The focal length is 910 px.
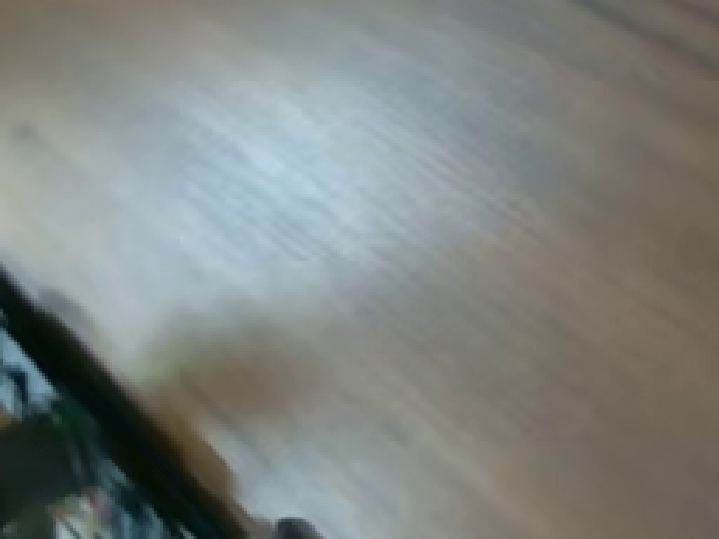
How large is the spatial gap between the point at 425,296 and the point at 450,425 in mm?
51

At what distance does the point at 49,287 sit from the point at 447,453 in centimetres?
32.7

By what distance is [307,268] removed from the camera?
392mm

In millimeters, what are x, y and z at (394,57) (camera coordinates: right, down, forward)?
(11, -74, 325)

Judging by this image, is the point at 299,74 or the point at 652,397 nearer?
the point at 652,397

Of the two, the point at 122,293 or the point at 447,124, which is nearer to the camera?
the point at 447,124

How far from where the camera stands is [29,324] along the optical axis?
1.968 ft

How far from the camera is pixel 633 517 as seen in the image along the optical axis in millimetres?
316

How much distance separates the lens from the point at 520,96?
296 millimetres

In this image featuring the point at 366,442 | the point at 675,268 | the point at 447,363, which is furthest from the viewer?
the point at 366,442

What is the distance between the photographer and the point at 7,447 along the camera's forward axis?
0.504 metres

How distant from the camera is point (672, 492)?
0.304m

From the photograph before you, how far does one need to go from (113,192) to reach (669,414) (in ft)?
1.007

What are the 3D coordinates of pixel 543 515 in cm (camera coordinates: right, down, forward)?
(6.2, 8.6, 34.3)

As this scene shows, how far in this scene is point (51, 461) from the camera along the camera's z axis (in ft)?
1.696

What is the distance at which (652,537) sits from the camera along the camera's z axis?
314mm

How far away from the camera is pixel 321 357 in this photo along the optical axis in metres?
0.403

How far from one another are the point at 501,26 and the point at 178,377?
0.280 metres

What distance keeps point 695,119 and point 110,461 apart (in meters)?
0.383

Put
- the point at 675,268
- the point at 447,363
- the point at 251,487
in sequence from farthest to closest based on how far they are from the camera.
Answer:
the point at 251,487, the point at 447,363, the point at 675,268

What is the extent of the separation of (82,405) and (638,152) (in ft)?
1.257

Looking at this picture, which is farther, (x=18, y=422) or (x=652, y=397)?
(x=18, y=422)

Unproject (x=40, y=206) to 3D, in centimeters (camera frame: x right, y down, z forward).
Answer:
(-20.4, -4.0, 56.0)
